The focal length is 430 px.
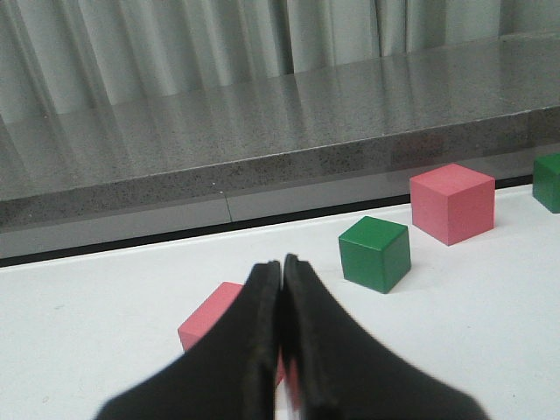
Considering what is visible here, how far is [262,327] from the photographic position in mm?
85

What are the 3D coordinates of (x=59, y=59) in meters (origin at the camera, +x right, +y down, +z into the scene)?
(-0.575, -0.341, 1.123)

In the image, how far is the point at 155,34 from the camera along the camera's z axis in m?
1.091

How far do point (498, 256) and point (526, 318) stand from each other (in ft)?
0.283

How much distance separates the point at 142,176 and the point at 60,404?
0.893ft

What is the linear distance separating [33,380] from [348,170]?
1.289ft

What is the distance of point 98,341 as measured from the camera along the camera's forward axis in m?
0.419

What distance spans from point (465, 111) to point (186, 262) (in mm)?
396

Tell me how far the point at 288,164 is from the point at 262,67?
0.693 metres

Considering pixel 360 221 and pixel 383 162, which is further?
pixel 383 162

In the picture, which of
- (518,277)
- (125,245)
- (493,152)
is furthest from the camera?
(125,245)

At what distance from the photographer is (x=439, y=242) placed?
18.19 inches

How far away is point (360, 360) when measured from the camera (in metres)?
0.072

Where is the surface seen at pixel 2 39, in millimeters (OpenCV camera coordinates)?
(-712, -385, 1103)

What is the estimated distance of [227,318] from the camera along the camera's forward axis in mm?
88

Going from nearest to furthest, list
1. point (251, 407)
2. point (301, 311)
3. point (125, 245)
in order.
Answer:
1. point (251, 407)
2. point (301, 311)
3. point (125, 245)

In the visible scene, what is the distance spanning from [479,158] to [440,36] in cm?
72.2

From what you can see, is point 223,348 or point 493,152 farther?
point 493,152

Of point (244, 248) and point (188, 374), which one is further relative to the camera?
point (244, 248)

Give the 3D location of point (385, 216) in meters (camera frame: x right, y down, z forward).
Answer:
(0.131, 0.032, 0.536)

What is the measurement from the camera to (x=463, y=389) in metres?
0.300

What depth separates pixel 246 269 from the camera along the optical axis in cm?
48.6

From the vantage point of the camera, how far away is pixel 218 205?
568 millimetres
